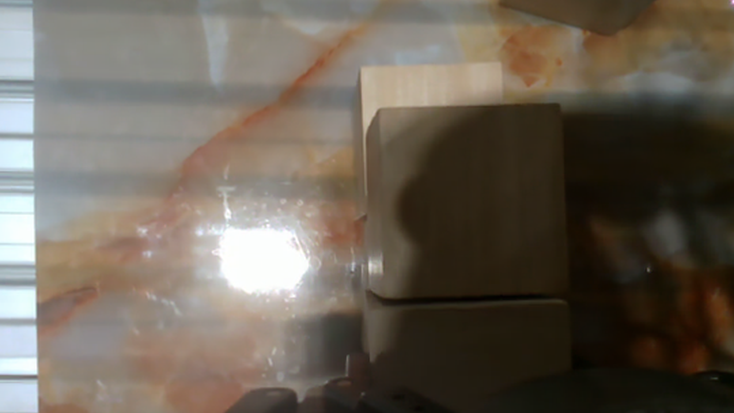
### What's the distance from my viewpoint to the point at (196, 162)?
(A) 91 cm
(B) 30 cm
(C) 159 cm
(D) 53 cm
B

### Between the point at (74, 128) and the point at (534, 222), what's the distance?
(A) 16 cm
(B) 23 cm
B

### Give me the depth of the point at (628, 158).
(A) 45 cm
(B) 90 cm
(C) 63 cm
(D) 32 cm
D

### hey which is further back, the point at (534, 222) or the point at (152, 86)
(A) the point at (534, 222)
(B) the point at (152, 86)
B

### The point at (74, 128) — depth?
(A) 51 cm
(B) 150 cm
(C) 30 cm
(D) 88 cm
C

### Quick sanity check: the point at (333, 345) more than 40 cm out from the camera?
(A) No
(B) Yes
A

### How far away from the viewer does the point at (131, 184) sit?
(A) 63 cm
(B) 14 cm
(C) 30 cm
C

